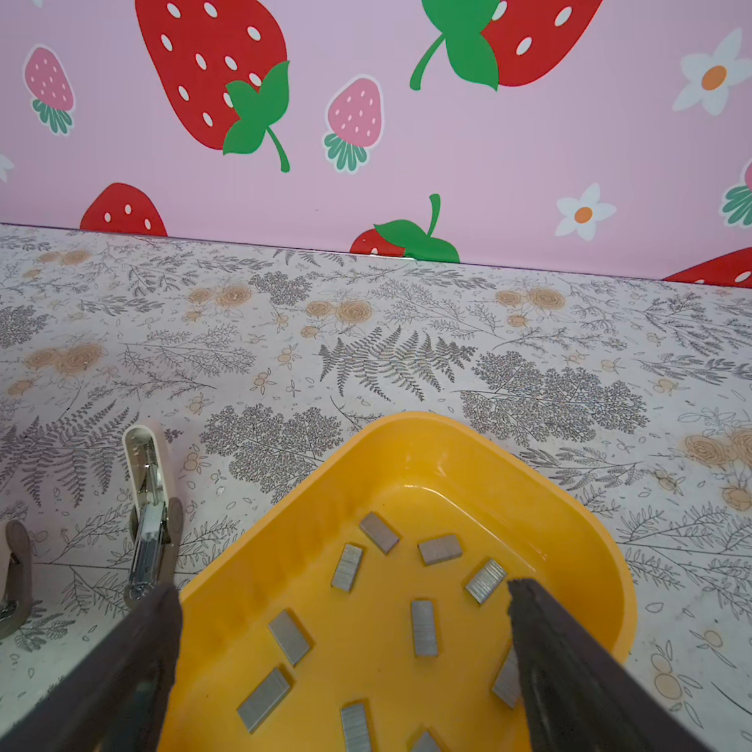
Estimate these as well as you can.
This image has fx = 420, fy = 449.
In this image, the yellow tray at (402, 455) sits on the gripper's right.
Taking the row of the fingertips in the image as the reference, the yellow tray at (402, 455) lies above it.
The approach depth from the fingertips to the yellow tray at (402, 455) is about 0.178 m.
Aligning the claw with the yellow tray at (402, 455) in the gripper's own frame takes 0.042 m to the right and 0.101 m down.
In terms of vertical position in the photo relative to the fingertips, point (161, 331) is further up.
